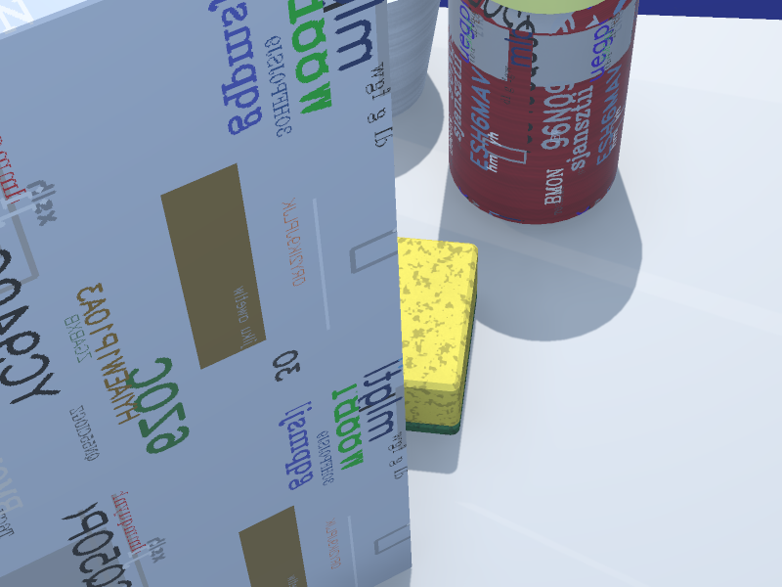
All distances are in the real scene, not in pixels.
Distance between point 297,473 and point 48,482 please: My estimate is 9cm.
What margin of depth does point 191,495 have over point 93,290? My estimate is 9cm.
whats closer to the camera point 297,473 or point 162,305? Point 162,305 is in front.
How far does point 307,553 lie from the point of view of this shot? Roughly 54cm.
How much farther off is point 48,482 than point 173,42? Roughly 10cm farther from the camera.
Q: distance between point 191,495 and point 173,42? About 18cm, straight-line.
